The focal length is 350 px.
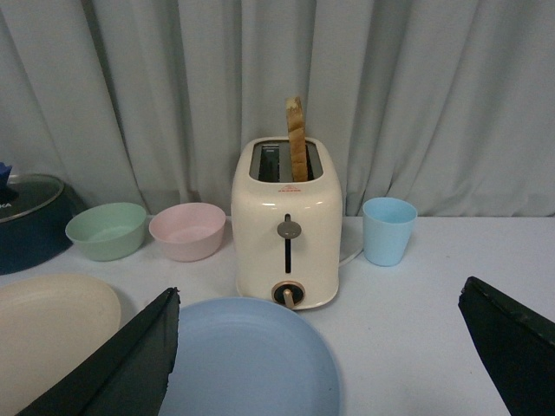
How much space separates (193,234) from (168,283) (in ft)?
0.386

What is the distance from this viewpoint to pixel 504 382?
81mm

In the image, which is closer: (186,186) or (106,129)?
(106,129)

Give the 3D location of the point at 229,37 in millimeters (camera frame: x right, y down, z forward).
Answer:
(-64, -229, 450)

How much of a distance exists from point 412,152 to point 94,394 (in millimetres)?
548

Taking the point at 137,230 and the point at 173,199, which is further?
the point at 173,199

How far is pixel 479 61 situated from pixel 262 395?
501 mm

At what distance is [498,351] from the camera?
8.1 cm

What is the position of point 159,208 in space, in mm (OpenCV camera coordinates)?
(-215, -7, 628)

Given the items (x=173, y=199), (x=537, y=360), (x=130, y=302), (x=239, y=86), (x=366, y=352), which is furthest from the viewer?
(x=173, y=199)

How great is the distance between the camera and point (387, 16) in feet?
1.471

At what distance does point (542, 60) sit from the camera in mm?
460

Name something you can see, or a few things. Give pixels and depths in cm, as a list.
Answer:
- blue plate [247, 359]: 37.0 cm

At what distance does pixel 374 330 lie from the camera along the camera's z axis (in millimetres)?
412

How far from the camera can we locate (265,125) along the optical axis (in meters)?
0.521

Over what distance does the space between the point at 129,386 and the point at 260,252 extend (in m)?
0.306

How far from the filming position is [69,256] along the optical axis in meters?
0.537

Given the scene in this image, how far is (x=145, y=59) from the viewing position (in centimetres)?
45.8
